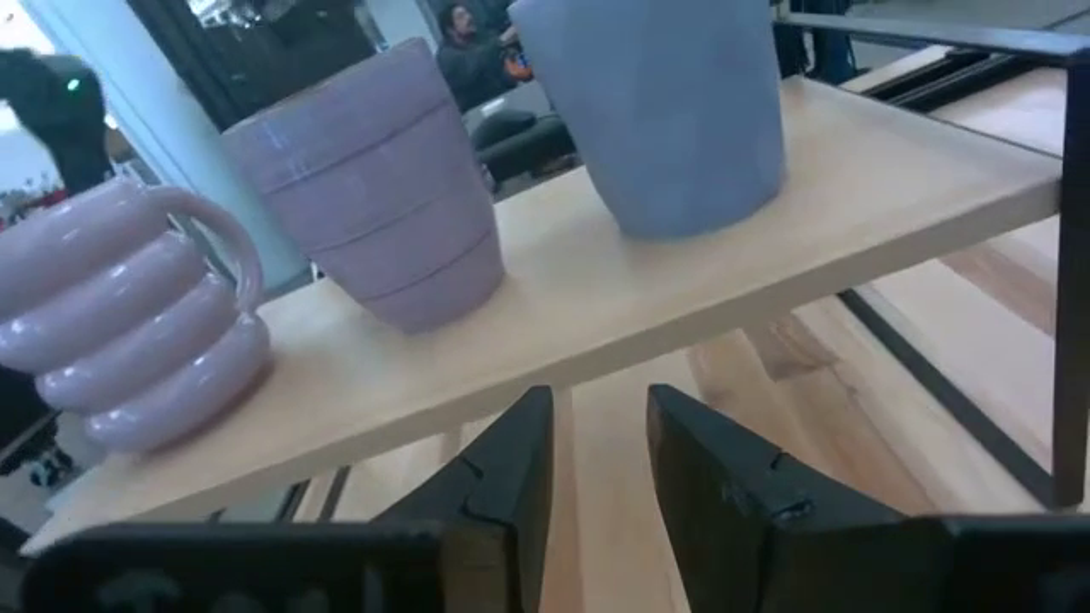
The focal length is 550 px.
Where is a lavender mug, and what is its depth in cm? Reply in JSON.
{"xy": [138, 341], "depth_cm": 23.2}
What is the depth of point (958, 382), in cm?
28.2
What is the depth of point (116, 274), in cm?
22.7
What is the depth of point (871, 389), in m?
0.301
